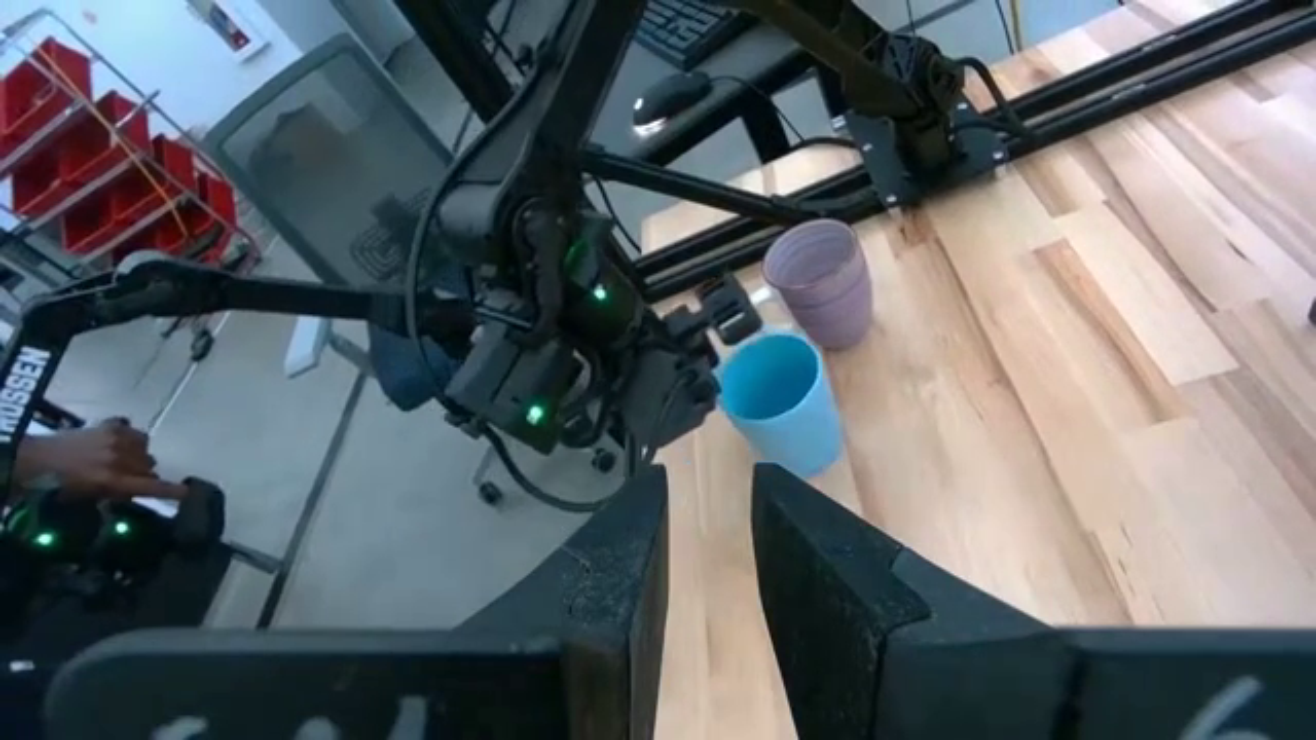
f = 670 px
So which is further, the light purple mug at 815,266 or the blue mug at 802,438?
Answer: light purple mug
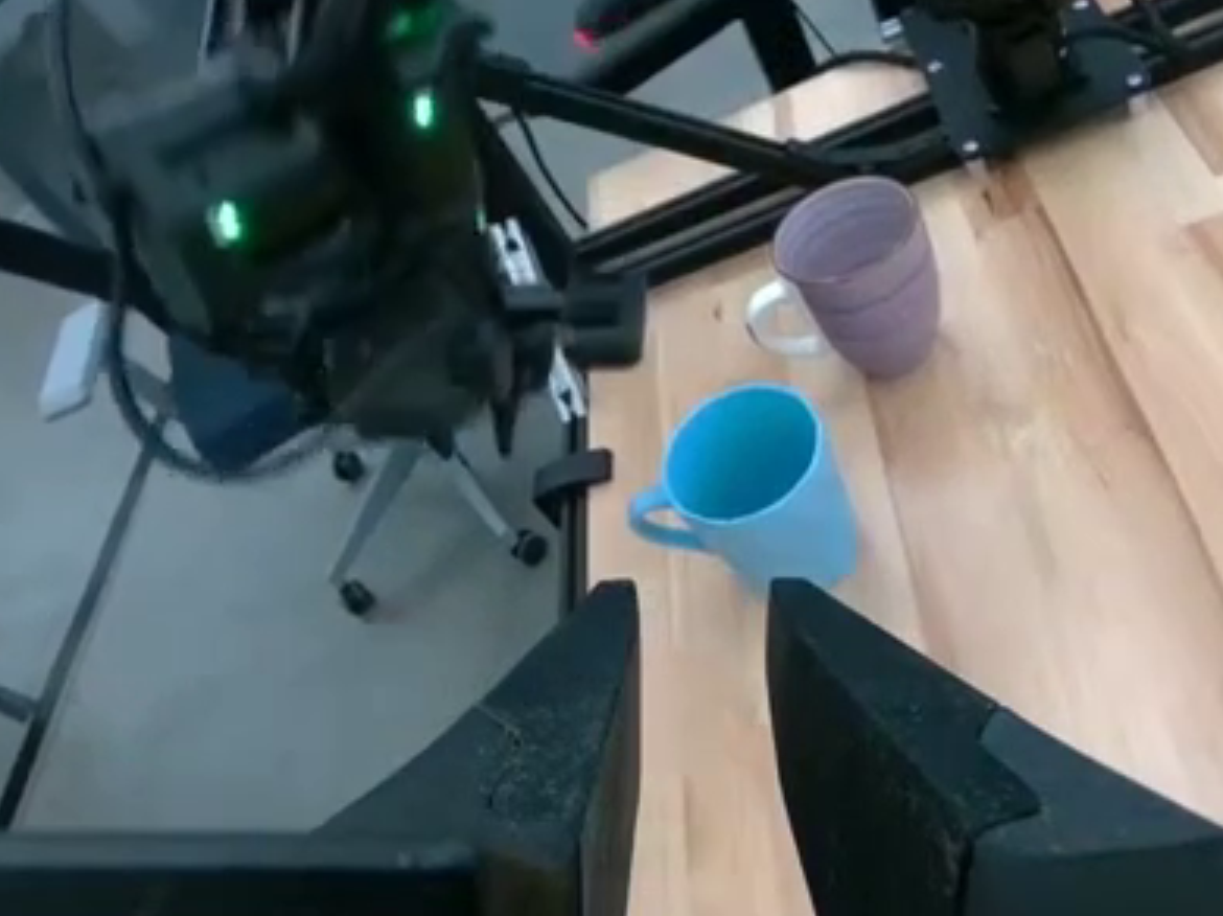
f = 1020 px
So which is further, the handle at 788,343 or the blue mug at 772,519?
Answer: handle
